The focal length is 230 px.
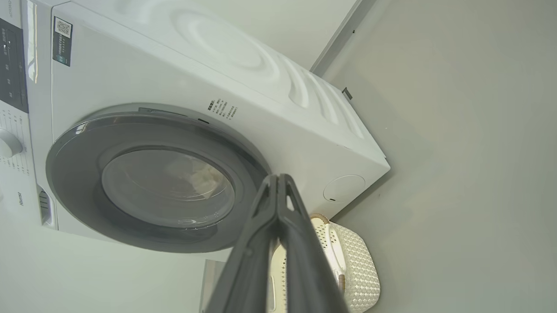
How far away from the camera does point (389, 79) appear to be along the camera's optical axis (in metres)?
0.708

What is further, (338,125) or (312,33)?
(312,33)

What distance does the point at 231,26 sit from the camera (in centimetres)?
63.9

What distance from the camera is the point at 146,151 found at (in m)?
0.469

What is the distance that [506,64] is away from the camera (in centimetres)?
43.5

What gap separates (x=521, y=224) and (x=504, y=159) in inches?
4.38

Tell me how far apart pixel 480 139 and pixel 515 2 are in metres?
0.315

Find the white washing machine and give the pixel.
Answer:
(178, 55)

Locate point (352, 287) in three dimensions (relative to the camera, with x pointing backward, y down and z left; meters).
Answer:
(-0.454, 0.256, -0.145)

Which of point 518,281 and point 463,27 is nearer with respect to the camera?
point 518,281

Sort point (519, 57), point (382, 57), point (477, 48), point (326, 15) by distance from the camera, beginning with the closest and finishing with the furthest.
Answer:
point (519, 57) → point (477, 48) → point (382, 57) → point (326, 15)

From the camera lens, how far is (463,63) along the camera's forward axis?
1.700 feet

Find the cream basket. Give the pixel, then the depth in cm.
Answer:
(355, 268), 48.7 cm

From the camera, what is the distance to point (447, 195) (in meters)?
0.453

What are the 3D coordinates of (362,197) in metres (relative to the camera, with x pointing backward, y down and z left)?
(-0.641, 0.112, -0.231)

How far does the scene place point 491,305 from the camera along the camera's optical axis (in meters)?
0.341

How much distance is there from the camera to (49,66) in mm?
326

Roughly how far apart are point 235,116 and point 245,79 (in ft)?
0.270

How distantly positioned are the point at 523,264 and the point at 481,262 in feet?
0.181
